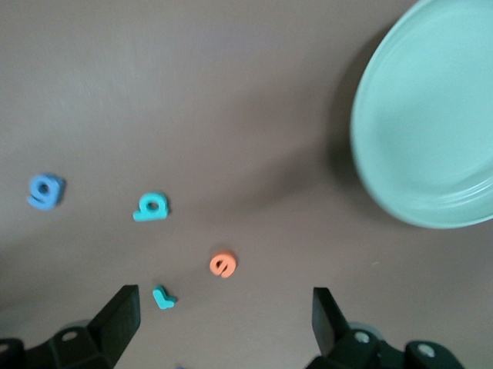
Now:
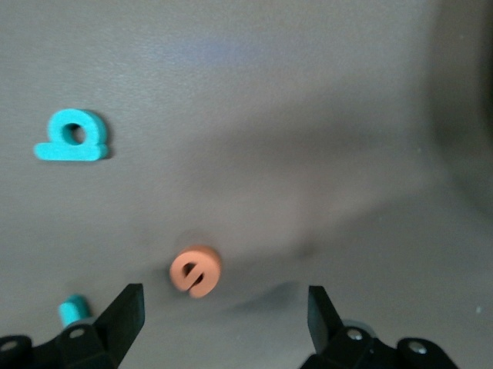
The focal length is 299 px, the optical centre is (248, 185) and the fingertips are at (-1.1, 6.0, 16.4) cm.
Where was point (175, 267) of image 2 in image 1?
[211, 264]
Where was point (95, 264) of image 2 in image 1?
[167, 268]
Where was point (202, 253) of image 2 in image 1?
[224, 255]
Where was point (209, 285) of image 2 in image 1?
[231, 270]
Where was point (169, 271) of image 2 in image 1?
[208, 266]
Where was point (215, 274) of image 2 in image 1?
[233, 265]
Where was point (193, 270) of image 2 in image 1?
[221, 264]
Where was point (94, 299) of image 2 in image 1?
[168, 286]
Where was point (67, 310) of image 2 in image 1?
[157, 293]
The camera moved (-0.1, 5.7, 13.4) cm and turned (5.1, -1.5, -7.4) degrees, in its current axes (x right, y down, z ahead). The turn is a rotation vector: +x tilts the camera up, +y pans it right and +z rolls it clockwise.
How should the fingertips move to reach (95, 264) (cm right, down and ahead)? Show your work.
Same point in image 1: (167, 268)
Lens distortion: small
With the camera's turn undone = (167, 268) rotated by (-5.1, 1.5, 7.4) degrees = (161, 286)
Shift in x = 161 - 95 = 66 px
Pixels from centre = 161 - 248 = -87 px
Depth = (focal length · move right - pixels from centre · move ahead) / shift = (299 · (-0.1) - (-87) · 13.4) / 66 = (-29.9 - (-1165.8)) / 66 = 1135.9 / 66 = 17.2 cm
Right of the camera = (x - centre x) · depth / focal length = (95 - 248) · 17.2 / 299 = -8.8 cm
Down from the camera = (y - centre y) · depth / focal length = (264 - 185) · 17.2 / 299 = 4.5 cm
Offset = (right, down, depth) - fingertips = (-8.8, 4.5, 17.2) - (-1.1, 6.0, 16.4) = (-7.7, -1.5, 0.8) cm
Between the fingers? no
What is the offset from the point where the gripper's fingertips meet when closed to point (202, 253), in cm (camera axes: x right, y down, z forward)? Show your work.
Same point in image 1: (224, 255)
Lens distortion: small
With the camera's turn undone = (224, 255) rotated by (-5.1, 1.5, 7.4) degrees = (221, 280)
Shift in y = 280 - 253 = 27 px
Pixels from centre = 280 - 185 = 95 px
Depth = (focal length · move down - pixels from centre · move ahead) / shift = (299 · 5.7 - 95 · 13.4) / 27 = (1704.3 - 1273) / 27 = 431.3 / 27 = 16.0 cm
Right of the camera = (x - centre x) · depth / focal length = (202 - 248) · 16.0 / 299 = -2.5 cm
Down from the camera = (y - centre y) · depth / focal length = (253 - 185) · 16.0 / 299 = 3.6 cm
Offset = (right, down, depth) - fingertips = (-2.5, 3.6, 16.0) - (-1.1, 6.0, 16.4) = (-1.4, -2.4, -0.4) cm
Between the fingers? no
